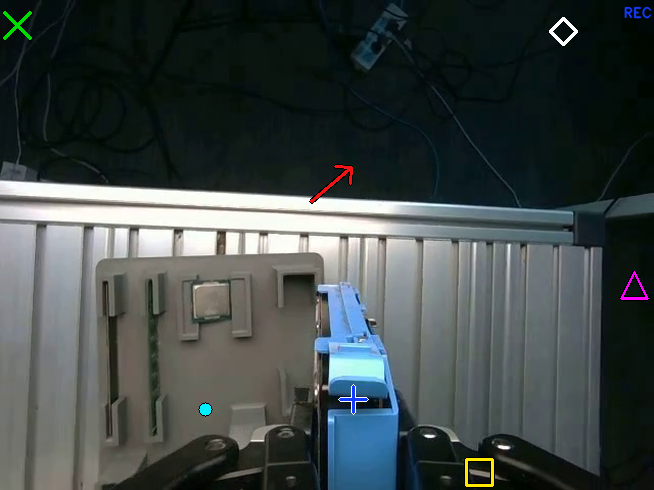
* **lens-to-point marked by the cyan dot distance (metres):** 0.37
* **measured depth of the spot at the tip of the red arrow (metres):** 1.26
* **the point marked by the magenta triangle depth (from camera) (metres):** 1.45
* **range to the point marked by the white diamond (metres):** 1.37
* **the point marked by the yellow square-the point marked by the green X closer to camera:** point marked by the yellow square
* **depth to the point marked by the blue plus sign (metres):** 0.12
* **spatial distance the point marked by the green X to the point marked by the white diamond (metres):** 1.70
